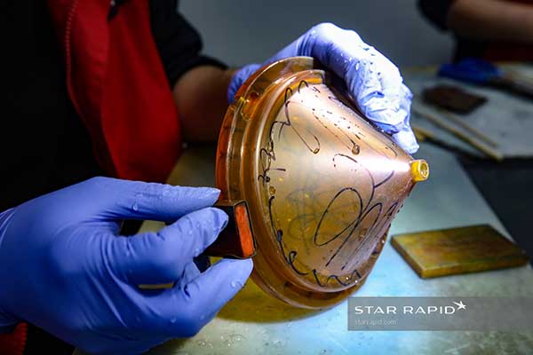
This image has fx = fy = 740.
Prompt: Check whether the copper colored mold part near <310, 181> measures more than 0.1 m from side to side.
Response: yes

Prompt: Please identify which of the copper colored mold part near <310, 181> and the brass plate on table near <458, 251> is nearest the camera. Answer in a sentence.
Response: Looking at the copper colored mold part near <310, 181> and the brass plate on table near <458, 251>, the camera sits closer to the copper colored mold part.

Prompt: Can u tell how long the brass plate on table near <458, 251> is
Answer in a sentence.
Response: The object referred to as the brass plate on table near <458, 251> is roughly 0.119 m long.

